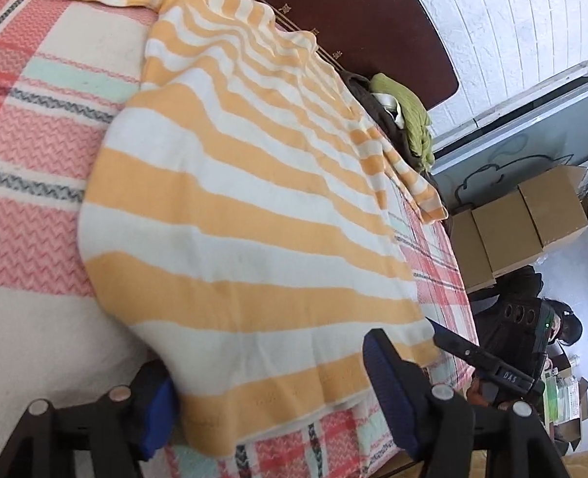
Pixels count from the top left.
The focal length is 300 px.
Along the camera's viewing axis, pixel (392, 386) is 0.090 m out.
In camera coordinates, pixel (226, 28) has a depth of 0.241 m.
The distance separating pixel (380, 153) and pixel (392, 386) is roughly 0.370 m.
